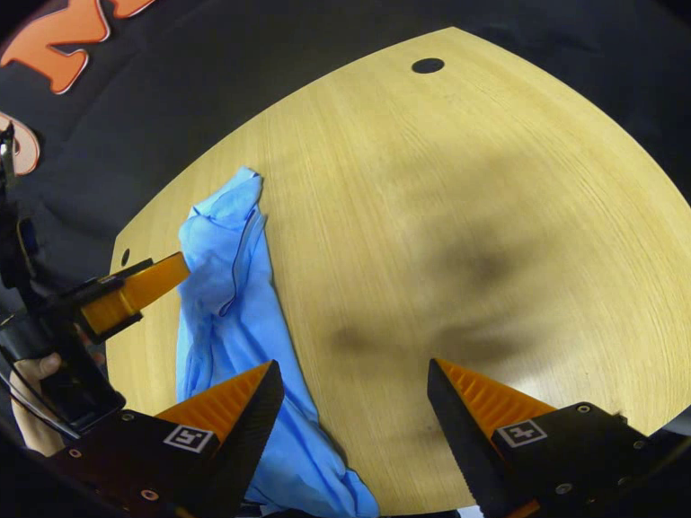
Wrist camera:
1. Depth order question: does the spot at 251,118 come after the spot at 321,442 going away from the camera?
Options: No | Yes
Yes
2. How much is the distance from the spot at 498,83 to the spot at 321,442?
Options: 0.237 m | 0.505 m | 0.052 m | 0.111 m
0.505 m
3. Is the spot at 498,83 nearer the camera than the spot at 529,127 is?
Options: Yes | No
No
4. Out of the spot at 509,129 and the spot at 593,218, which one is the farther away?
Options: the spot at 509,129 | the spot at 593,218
the spot at 509,129
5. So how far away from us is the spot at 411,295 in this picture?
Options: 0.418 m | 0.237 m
0.237 m
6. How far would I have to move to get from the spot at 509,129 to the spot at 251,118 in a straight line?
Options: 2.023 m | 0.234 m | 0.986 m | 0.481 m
0.481 m
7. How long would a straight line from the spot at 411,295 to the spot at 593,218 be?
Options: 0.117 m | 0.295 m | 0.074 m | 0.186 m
0.186 m
